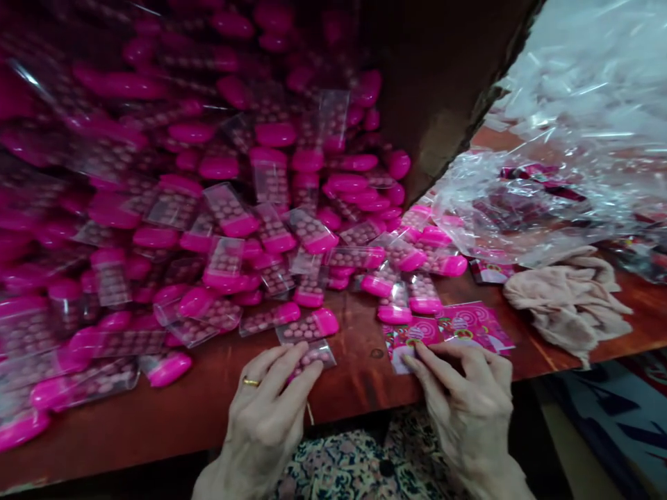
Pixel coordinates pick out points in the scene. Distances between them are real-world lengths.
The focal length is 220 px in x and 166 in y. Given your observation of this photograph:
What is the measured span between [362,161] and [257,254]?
0.165m

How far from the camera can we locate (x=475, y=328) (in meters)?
0.275

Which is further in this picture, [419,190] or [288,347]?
[419,190]

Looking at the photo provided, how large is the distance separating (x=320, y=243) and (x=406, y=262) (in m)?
0.115

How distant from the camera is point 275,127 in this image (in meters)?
0.210

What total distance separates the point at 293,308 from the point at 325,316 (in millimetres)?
40

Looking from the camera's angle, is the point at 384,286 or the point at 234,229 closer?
the point at 234,229

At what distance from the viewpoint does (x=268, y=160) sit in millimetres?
228

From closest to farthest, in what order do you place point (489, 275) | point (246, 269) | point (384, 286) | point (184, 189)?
point (184, 189), point (246, 269), point (384, 286), point (489, 275)

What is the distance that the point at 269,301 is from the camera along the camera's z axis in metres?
0.278

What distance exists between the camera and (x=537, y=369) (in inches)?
10.19

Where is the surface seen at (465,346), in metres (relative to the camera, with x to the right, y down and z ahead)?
(0.133, 0.131, 0.233)

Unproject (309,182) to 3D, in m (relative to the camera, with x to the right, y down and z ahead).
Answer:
(-0.027, -0.099, 0.240)

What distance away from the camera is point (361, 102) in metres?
0.233

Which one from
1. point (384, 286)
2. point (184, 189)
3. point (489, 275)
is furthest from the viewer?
point (489, 275)

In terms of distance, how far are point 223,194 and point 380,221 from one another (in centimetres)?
18.7

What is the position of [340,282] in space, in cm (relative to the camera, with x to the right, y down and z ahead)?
(0.8, 5.7, 28.5)

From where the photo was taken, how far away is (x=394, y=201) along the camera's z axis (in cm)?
26.2

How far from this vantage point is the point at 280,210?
24.1cm

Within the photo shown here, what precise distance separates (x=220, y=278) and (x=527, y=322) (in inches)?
14.56

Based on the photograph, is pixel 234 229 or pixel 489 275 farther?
pixel 489 275

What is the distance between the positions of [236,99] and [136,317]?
1.046ft

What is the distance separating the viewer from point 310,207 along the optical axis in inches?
9.80
